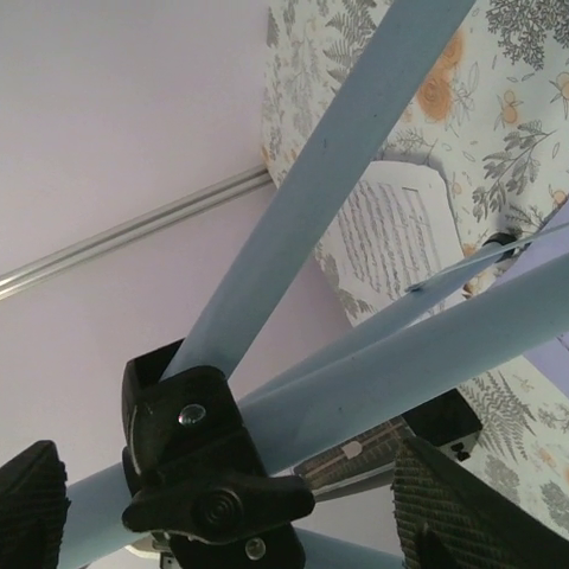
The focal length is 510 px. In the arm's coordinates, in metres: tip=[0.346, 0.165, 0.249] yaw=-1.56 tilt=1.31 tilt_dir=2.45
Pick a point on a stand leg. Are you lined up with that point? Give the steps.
Stand leg: pixel (419, 24)
Going straight down, the gripper lands at: (234, 470)
Offset right in the image ≈ -0.060 m (measured parallel to the ground, though from here the point appears right of the landing spot)
Offset up in the image ≈ 0.024 m
Image right, in the arm's axes = (cos(yaw), sin(yaw)) = (cos(-1.56), sin(-1.56)) = (0.011, -1.000)
Image up, in the arm's axes = (-sin(yaw), cos(yaw)) = (1.000, 0.011)
Move = offset right × image right + offset up × image up = -0.060 × (0.011, -1.000) + 0.024 × (1.000, 0.011) = (0.023, 0.060) m
New position = tip + move = (0.346, 0.165) + (0.023, 0.060) = (0.369, 0.225) m
Length of the move = √(0.023² + 0.060²) = 0.064 m
Lined up (within 0.02 m)? 0.064 ≥ 0.02, so no
